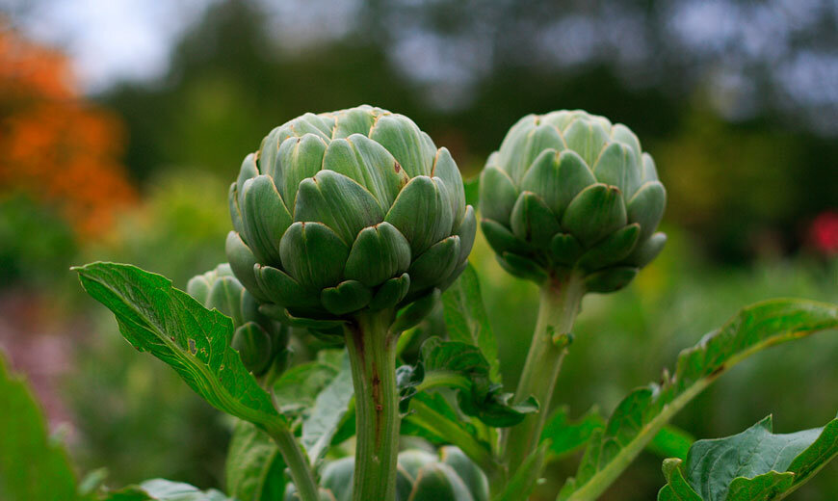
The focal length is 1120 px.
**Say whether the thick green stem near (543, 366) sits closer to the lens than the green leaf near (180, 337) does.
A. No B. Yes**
A. No

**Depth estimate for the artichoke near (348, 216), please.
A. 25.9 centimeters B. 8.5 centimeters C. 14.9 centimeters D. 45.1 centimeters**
D. 45.1 centimeters

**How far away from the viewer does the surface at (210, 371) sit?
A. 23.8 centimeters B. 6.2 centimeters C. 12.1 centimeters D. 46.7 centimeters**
D. 46.7 centimeters

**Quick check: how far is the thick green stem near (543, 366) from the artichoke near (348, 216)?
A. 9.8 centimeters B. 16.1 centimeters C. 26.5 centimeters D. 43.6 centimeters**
B. 16.1 centimeters

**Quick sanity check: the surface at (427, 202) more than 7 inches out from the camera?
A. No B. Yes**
B. Yes

